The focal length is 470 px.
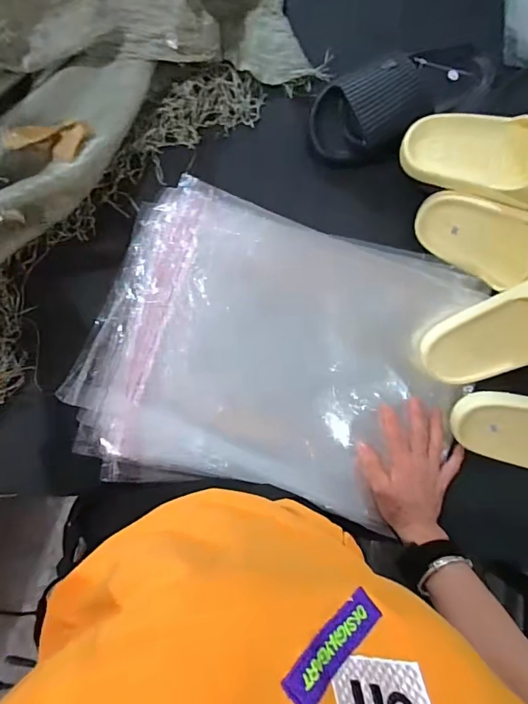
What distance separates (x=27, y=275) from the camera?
0.527m

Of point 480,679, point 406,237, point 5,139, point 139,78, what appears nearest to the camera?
point 480,679

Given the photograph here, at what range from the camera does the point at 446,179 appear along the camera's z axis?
1.842 ft

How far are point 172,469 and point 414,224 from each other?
0.421 metres

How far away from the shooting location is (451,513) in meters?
0.942

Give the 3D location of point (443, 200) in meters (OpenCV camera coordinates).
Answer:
(0.218, -0.185, 0.568)

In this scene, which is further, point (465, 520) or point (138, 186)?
point (465, 520)

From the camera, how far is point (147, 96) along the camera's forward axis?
0.556 meters

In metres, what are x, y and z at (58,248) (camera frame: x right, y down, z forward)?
(-0.237, -0.120, 0.537)

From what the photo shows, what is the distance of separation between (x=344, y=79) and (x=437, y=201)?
0.639 feet

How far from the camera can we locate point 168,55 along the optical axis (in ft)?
1.742

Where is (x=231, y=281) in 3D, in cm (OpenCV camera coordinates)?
(-3.6, -8.0, 52.7)

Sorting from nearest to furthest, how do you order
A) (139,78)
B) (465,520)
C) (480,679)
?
1. (480,679)
2. (139,78)
3. (465,520)

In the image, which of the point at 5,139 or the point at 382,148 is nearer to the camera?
the point at 5,139

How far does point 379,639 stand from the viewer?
0.210m

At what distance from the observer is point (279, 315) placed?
536mm

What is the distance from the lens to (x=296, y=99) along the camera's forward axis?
60.3cm

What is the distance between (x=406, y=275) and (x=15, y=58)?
487mm

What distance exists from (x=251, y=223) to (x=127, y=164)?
0.559 ft

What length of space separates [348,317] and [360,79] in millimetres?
304

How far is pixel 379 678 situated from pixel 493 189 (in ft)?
1.719

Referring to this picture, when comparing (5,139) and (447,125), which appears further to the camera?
(447,125)

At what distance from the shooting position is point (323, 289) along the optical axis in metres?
0.540
